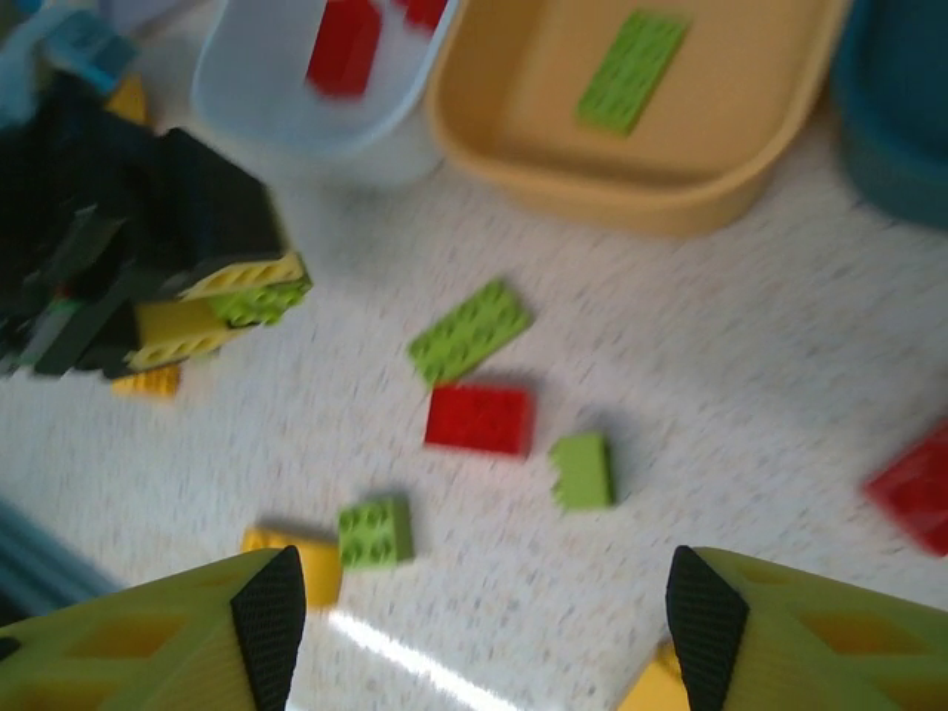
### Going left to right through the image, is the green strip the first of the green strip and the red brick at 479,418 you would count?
no

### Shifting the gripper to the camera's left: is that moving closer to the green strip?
no

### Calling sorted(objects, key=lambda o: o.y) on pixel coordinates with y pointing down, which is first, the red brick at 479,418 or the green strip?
the green strip

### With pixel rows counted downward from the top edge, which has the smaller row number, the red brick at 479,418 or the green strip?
the green strip

